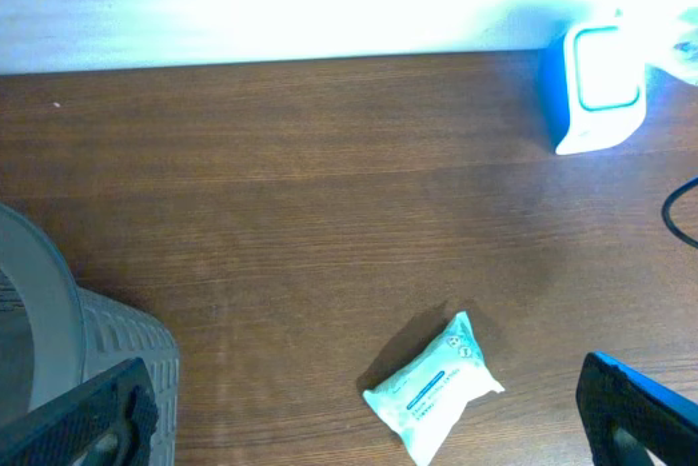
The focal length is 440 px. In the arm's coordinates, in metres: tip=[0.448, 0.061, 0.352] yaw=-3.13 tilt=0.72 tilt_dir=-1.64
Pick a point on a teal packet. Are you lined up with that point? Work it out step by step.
Teal packet: pixel (418, 401)
Where the gripper would land, going straight down: (341, 350)
Error right in the image ≈ 0.074 m
Error up in the image ≈ -0.046 m
Image right, in the arm's axes = (cos(yaw), sin(yaw)) = (cos(-3.13), sin(-3.13)) = (-1.000, -0.012)
Image up, in the arm's axes = (-sin(yaw), cos(yaw)) = (0.012, -1.000)
Move = error right · image right + error up · image up = 0.074 · (-1.000, -0.012) + (-0.046) · (0.012, -1.000) = (-0.075, 0.045) m
Goal = tip + move = (0.448, 0.061) + (-0.075, 0.045) = (0.373, 0.106) m
Length of the move = √((-0.075)² + 0.045²) = 0.087 m
Lined up (within 0.02 m)? 0.087 ≥ 0.02, so no
